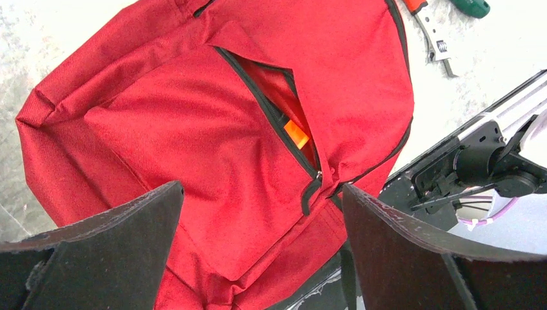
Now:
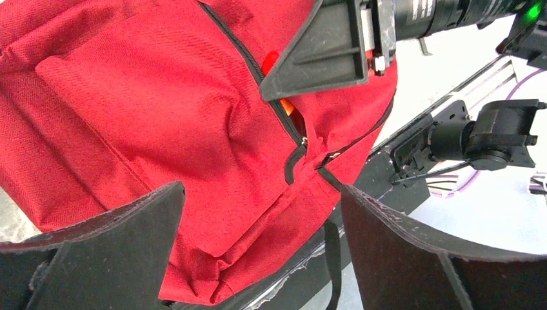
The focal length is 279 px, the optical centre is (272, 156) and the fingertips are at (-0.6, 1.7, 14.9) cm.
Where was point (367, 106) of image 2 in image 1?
[381, 135]
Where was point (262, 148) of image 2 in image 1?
[277, 179]
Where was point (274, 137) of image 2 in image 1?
[288, 169]
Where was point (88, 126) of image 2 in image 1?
[121, 161]
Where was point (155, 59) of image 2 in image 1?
[180, 101]
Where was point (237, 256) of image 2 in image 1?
[251, 281]
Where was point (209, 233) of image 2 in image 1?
[226, 258]
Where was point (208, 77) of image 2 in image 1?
[228, 116]
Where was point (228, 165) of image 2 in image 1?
[244, 195]
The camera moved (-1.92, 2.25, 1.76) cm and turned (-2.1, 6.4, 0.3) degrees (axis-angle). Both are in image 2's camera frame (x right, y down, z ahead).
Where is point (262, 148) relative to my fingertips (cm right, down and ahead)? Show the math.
In image 1: (277, 179)
Lens distortion: small
Without the rotation = (277, 179) rotated by (2.1, -6.4, -0.3) degrees = (246, 169)
Shift in y = 169 − 148 = 21 px
Pixels from centre = 169 − 156 = 13 px
Depth = (focal length × move down − pixels from centre × move ahead) / shift = (279 × 2.25 − 13 × 1.76) / 21 = (627.75 − 22.88) / 21 = 604.87 / 21 = 28.8 cm
Right of the camera = (x − centre x) × depth / focal length = (262 − 272) × 28.8 / 279 = -1.0 cm
Down from the camera = (y − centre y) × depth / focal length = (148 − 156) × 28.8 / 279 = -0.8 cm
Offset = (right, down, depth) − fingertips = (-1.0, -0.8, 28.8) − (-0.6, 1.7, 14.9) = (-0.4, -2.5, 13.9) cm
Between the fingers? no
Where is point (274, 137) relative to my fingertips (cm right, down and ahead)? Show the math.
In image 1: (288, 169)
Lens distortion: small
Without the rotation = (288, 169) rotated by (2.1, -6.4, -0.3) degrees = (257, 159)
Shift in y = 159 − 137 = 22 px
Pixels from centre = 159 − 156 = 3 px
Depth = (focal length × move down − pixels from centre × move ahead) / shift = (279 × 2.25 − 3 × 1.76) / 22 = (627.75 − 5.28) / 22 = 622.47 / 22 = 28.3 cm
Right of the camera = (x − centre x) × depth / focal length = (274 − 272) × 28.3 / 279 = 0.2 cm
Down from the camera = (y − centre y) × depth / focal length = (137 − 156) × 28.3 / 279 = -1.9 cm
Offset = (right, down, depth) − fingertips = (0.2, -1.9, 28.3) − (-0.6, 1.7, 14.9) = (0.8, -3.6, 13.4) cm
Between the fingers? no
